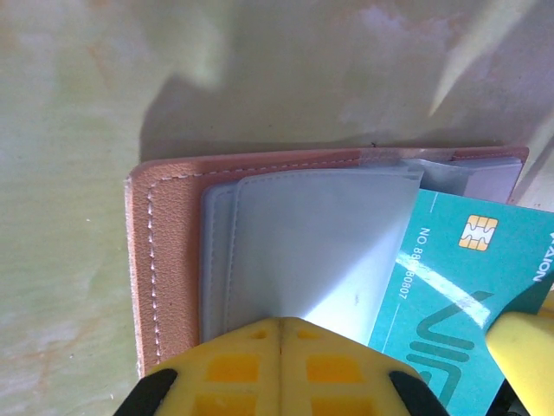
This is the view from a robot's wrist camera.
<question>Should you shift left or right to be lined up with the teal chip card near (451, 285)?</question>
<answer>right</answer>
